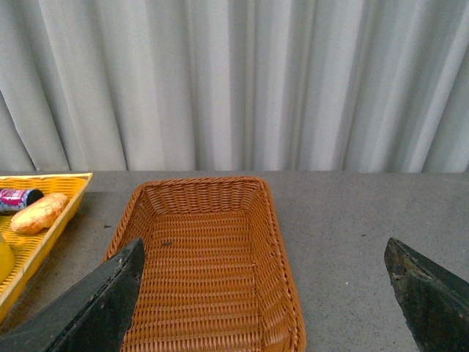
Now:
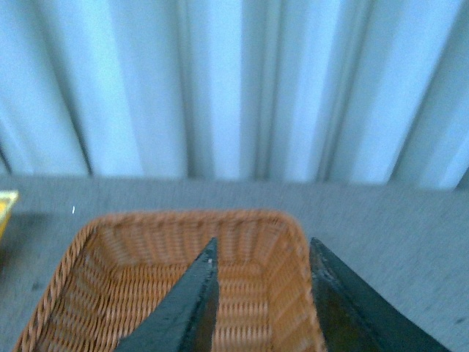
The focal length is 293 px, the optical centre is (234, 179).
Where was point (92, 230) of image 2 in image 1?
[143, 188]
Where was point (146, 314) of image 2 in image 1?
[177, 234]
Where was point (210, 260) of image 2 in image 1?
on the gripper
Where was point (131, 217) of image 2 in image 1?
[165, 181]
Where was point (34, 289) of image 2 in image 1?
[105, 227]
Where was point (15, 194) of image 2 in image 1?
[90, 174]
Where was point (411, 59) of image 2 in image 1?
[334, 86]
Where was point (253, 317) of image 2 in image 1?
[240, 233]
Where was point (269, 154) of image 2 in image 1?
[252, 152]
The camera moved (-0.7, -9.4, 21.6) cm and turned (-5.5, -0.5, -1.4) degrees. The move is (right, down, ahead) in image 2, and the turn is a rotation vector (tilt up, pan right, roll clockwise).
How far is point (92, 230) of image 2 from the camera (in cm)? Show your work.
Same point in image 1: (143, 188)
Lens distortion: small
With the camera's turn undone = (143, 188) rotated by (5.5, 0.5, 1.4) degrees = (146, 158)
Shift in y = 158 − 230 = -72 px
Pixels from centre = 158 − 179 = -21 px
Depth = (focal length × move down − pixels from centre × move ahead) ÷ shift = (293 × (-9.4) − (-21) × 21.6) ÷ (-72) = (-2754.2 − (-453.6)) ÷ (-72) = -2300.6 ÷ (-72) = 32.0 cm
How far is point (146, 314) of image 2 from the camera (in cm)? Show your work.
Same point in image 1: (177, 234)
Lens distortion: small
With the camera's turn undone = (177, 234) rotated by (5.5, 0.5, 1.4) degrees = (179, 204)
Shift in y = 204 − 314 = -110 px
Pixels from centre = 204 − 179 = 25 px
Depth = (focal length × move down − pixels from centre × move ahead) ÷ shift = (293 × (-9.4) − 25 × 21.6) ÷ (-110) = (-2754.2 − 540) ÷ (-110) = -3294.2 ÷ (-110) = 29.9 cm
